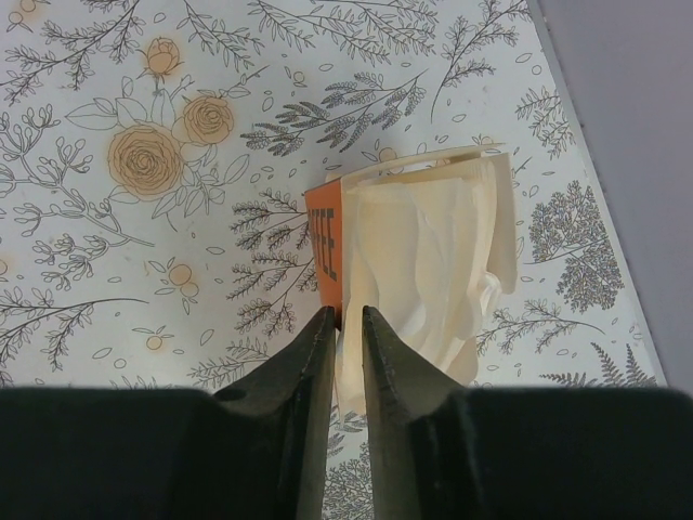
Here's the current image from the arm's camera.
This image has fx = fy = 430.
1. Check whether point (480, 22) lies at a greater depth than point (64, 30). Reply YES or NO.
YES.
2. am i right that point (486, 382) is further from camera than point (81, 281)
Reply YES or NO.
YES.
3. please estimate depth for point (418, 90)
Approximately 25.2 centimeters.
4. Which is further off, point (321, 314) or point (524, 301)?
Point (524, 301).
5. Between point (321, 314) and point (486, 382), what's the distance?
Approximately 18.6 centimeters.
